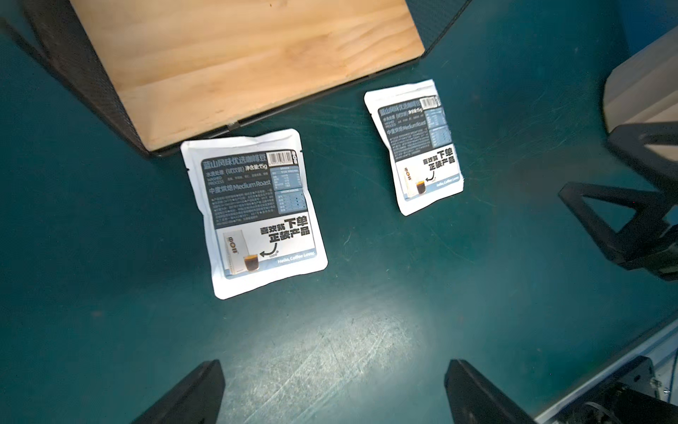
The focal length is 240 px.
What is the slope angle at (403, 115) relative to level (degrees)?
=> 1°.
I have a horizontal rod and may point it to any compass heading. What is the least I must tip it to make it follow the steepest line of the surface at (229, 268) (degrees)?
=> 7°.
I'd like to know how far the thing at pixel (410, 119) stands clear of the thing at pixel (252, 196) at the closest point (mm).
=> 77mm.
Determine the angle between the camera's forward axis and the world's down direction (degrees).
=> 18°.
